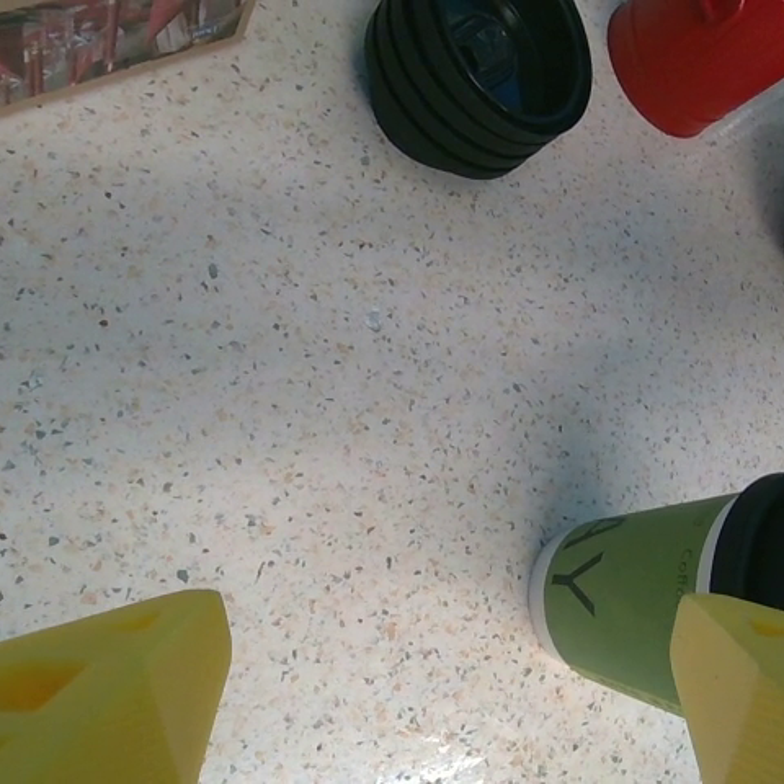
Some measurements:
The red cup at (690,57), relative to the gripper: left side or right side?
My answer: right.
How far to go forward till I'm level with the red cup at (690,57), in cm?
31.6 cm ahead.
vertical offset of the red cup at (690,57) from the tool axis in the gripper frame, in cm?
You'd move 7.8 cm up.
